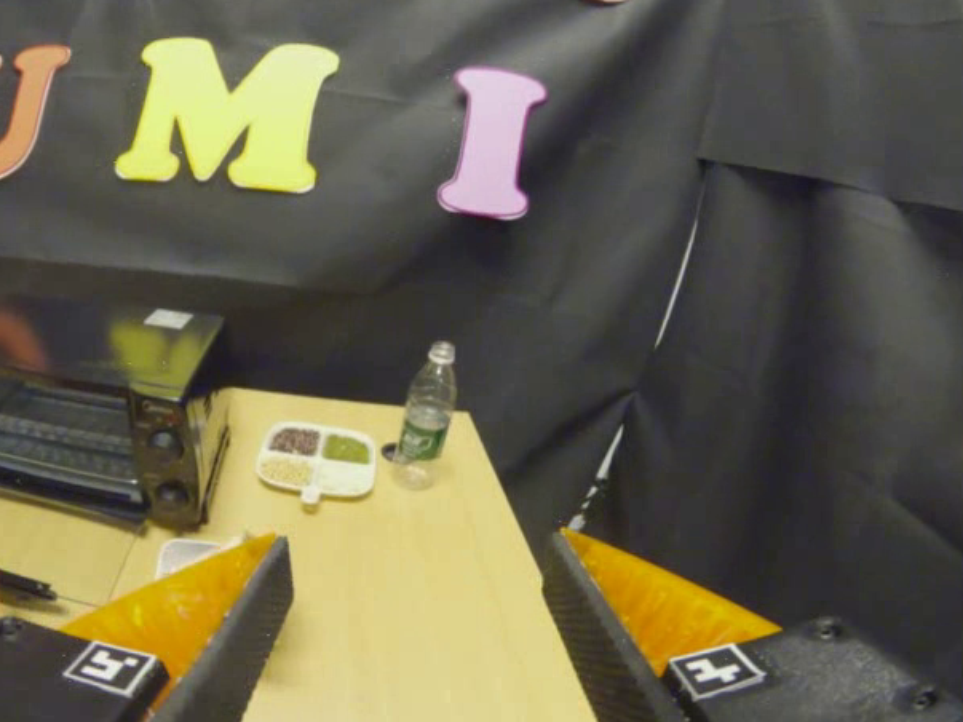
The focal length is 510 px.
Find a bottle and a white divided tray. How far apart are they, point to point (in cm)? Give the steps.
Bottle: at (431, 393), depth ~ 63.7 cm
White divided tray: at (310, 473), depth ~ 64.4 cm
Gap in the image plane ~ 19.8 cm
Depth gap = 64.4 - 63.7 = 0.7 cm
Straight-line distance = sqrt(gap in the image plane**2 + depth gap**2) = sqrt(19.8**2 + 0.7**2) = 19.8 cm
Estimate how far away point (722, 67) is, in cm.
72.3
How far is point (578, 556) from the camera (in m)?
0.12
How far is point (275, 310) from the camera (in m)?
0.86
